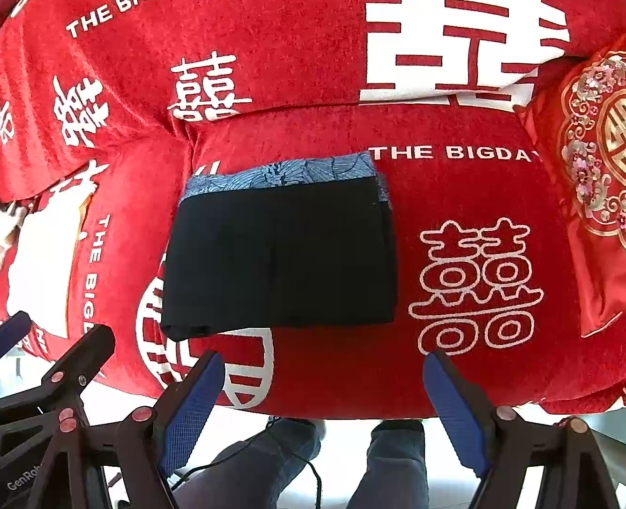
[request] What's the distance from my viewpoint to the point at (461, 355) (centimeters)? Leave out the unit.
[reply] 31
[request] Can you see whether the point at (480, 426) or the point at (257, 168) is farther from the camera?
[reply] point at (257, 168)
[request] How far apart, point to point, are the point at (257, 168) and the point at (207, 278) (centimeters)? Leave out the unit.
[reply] 15
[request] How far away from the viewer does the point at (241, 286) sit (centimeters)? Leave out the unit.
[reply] 31
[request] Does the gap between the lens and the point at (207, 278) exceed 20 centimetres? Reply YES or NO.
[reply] YES.
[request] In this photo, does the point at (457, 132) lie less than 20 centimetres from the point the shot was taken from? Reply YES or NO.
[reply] NO.
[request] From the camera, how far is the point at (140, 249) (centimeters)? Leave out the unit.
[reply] 45
